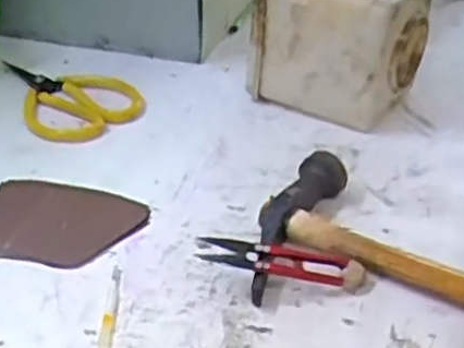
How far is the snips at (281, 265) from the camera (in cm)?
46.2
